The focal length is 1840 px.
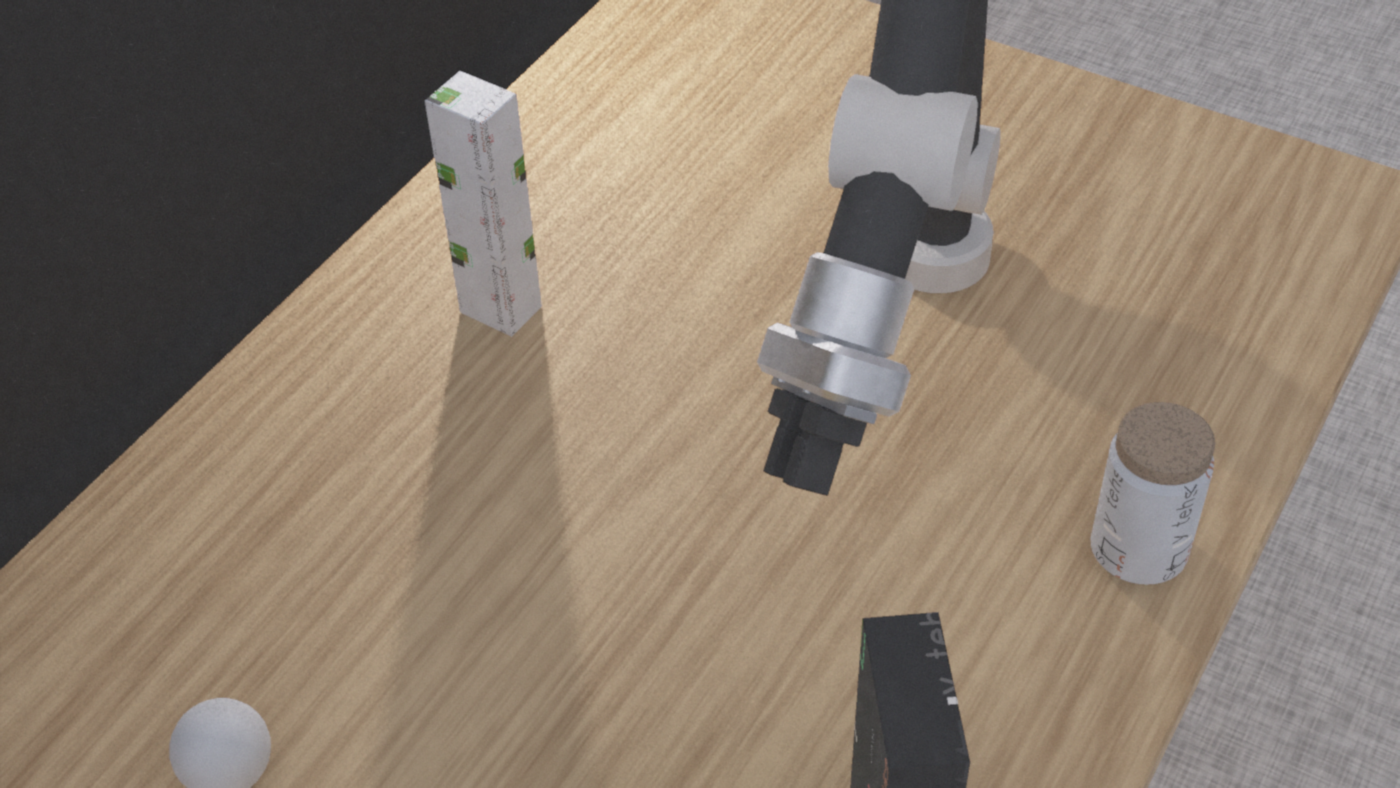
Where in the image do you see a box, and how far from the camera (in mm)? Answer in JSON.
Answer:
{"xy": [485, 201], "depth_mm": 1232}

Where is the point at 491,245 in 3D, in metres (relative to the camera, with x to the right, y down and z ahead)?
(-0.143, -0.102, 1.262)

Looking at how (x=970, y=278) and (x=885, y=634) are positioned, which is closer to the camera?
(x=885, y=634)

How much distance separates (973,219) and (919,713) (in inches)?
21.28

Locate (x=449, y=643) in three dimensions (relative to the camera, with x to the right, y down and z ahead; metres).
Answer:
(-0.156, 0.155, 1.141)

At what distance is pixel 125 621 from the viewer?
115.8cm

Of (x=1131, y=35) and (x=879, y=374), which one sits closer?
(x=879, y=374)

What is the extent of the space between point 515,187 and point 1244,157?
1.924 ft

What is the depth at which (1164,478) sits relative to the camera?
1082 mm

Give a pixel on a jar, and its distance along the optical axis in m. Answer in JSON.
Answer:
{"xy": [1153, 492], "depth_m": 1.091}

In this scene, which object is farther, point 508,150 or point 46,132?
point 508,150

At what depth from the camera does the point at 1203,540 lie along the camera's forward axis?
1.183 m

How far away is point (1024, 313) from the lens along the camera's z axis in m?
1.327

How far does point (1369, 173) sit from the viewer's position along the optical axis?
56.03 inches

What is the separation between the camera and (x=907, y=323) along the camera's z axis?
4.340 feet

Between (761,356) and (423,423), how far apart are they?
337mm

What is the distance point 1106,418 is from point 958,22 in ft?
1.239

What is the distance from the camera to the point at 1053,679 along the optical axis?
3.652 feet

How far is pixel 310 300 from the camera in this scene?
135.3 centimetres
